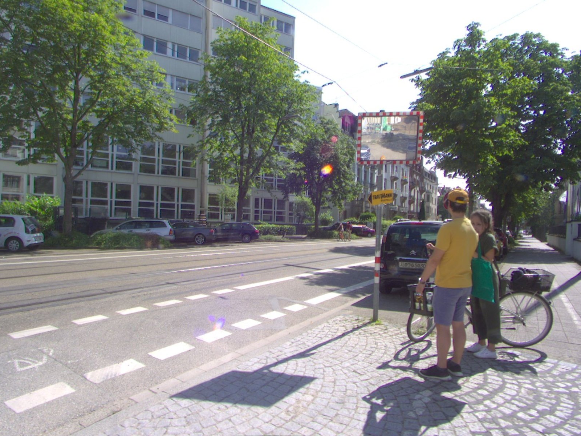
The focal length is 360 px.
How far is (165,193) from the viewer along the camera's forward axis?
33.1 metres

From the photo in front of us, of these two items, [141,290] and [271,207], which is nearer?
[141,290]

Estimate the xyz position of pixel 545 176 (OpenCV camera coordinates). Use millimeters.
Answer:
(15672, -2448, 22878)

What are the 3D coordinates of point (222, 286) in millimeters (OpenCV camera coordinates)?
(-1531, 1492, 7928)

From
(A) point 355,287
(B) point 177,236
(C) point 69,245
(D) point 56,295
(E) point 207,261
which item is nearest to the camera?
(D) point 56,295

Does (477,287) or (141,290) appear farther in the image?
(141,290)

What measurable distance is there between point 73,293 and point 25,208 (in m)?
17.1

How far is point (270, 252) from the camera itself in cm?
1799

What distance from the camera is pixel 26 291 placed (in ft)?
21.3

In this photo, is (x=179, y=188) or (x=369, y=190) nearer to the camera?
(x=179, y=188)

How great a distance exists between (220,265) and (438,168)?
31.3 feet

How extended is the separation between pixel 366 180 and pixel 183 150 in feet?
134

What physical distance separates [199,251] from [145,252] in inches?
98.6

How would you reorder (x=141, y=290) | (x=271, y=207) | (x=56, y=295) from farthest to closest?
(x=271, y=207) > (x=141, y=290) > (x=56, y=295)

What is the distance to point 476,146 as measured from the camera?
44.7 feet

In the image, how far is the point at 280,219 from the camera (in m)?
45.1

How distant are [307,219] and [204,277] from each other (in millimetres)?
37150

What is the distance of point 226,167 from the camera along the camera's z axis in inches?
1124

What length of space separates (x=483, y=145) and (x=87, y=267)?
46.8ft

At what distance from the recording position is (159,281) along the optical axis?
8376 millimetres

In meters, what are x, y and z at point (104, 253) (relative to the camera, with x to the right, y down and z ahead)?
(-8.03, 1.46, 14.93)

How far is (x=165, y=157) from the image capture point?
35204 mm

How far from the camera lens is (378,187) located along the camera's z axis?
71.9 meters
